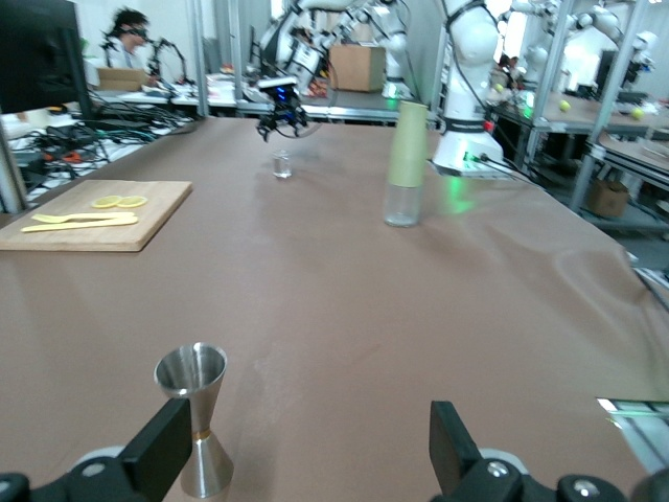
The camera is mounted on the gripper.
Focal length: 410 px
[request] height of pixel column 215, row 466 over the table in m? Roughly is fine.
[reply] 0.02 m
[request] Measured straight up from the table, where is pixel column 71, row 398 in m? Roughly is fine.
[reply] 0.00 m
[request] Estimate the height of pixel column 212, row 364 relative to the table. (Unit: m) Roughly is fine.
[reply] 0.10 m
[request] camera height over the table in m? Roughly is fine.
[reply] 0.31 m
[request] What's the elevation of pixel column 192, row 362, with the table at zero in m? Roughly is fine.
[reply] 0.10 m
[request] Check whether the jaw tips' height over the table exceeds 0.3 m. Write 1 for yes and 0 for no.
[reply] 0
